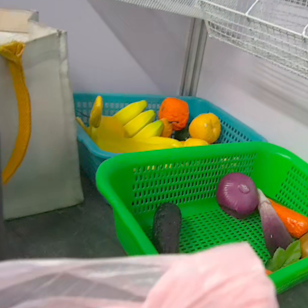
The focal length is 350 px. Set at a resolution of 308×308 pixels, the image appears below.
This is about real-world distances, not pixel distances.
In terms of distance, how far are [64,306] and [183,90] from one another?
0.837 meters

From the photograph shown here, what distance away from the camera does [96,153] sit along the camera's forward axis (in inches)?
20.20

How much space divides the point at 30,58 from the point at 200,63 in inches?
19.38

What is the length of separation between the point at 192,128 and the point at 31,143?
1.111ft

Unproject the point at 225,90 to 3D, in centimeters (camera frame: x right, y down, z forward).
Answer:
(17.0, -13.6, 79.2)

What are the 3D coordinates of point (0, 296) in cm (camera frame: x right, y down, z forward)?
(-3.3, 3.0, 8.5)

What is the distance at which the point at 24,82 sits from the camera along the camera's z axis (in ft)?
1.446

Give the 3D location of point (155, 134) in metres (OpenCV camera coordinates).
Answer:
(0.010, -0.035, 0.705)

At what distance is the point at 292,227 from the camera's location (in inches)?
21.02

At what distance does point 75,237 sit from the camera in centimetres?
51.3

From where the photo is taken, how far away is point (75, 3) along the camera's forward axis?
718mm

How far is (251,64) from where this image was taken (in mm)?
717

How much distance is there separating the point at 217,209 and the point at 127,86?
0.376 m

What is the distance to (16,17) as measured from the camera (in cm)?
57.3

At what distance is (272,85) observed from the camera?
0.667 meters

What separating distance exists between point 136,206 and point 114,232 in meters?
0.049

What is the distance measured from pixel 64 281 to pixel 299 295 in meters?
0.453

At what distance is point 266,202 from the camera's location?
56.1cm
